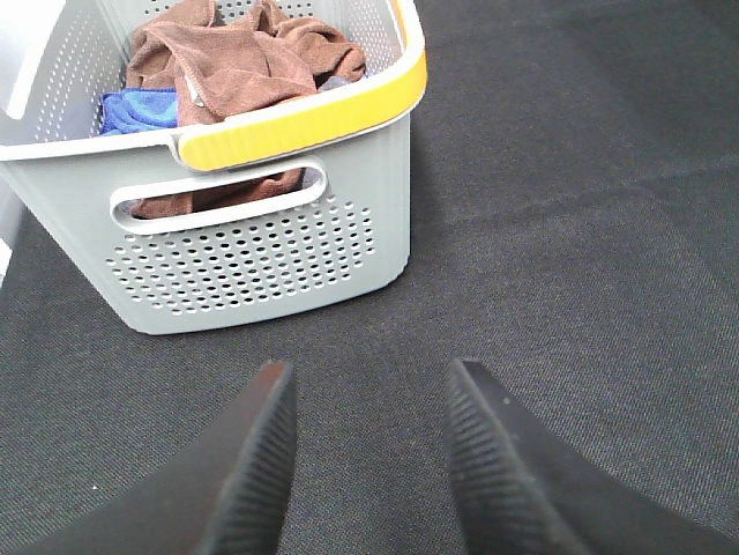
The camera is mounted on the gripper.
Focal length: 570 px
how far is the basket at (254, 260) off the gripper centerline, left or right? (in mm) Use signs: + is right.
-70
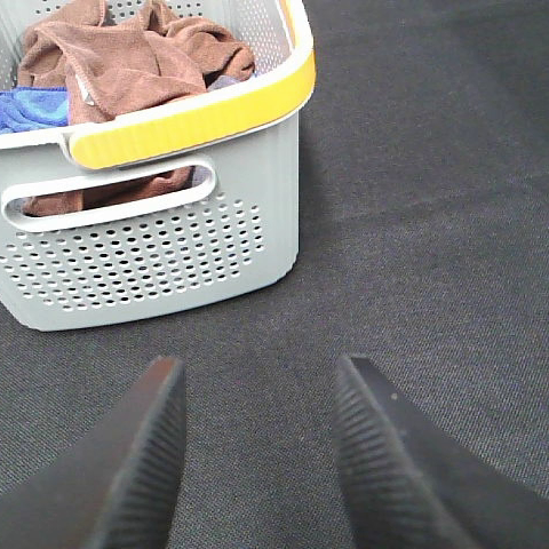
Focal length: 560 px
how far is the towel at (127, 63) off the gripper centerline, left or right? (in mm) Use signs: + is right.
-109
